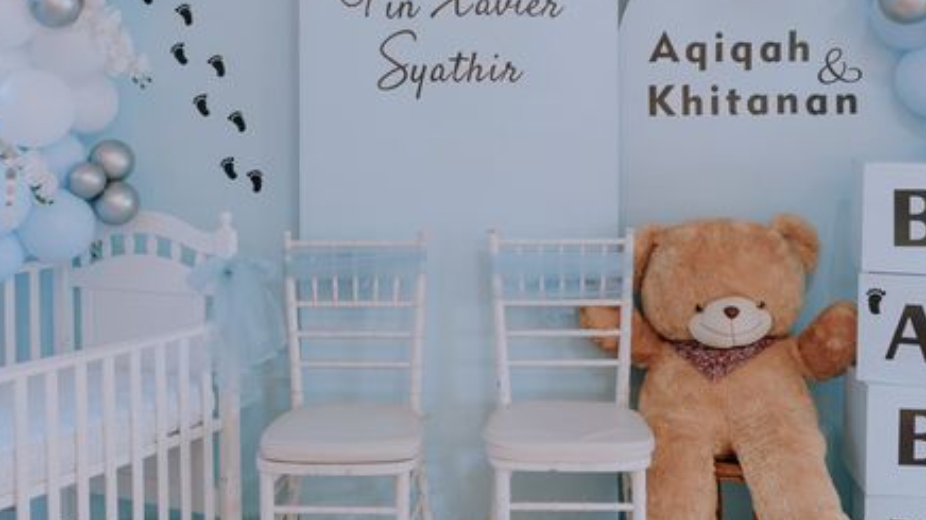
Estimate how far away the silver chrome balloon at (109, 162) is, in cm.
293.2
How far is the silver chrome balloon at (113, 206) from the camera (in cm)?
292.6
